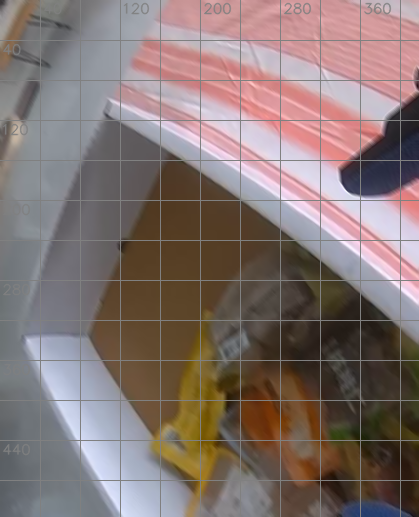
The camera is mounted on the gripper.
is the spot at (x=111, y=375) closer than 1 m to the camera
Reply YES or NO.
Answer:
YES.
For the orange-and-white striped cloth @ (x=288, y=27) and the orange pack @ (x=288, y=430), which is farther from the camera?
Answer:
The orange-and-white striped cloth.
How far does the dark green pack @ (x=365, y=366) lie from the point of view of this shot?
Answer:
0.247 m.
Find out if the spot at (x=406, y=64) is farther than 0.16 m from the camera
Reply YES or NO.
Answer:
YES.
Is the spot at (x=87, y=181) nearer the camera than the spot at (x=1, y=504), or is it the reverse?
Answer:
The spot at (x=87, y=181).
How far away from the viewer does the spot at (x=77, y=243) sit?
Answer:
0.409 m.
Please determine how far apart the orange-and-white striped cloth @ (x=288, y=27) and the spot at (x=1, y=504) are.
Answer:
3.292 m.
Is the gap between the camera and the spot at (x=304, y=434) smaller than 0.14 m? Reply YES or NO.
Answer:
NO.
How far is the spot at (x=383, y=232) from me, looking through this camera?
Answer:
0.273 m.
